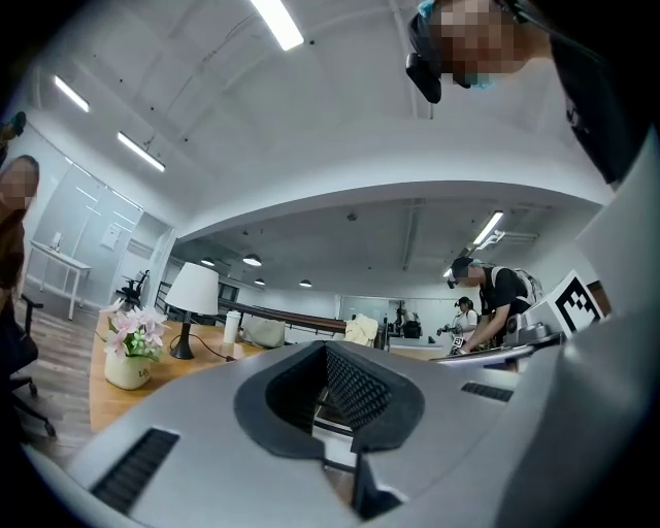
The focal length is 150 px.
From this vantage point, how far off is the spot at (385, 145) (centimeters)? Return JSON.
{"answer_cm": 143.9}
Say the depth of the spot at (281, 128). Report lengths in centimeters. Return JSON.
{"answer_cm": 199.1}
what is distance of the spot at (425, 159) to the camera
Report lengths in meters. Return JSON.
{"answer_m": 1.195}
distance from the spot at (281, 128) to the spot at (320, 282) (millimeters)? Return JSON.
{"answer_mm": 5418}
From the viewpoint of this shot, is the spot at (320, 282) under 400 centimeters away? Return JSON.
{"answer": false}
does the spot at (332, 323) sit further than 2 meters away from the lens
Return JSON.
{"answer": false}
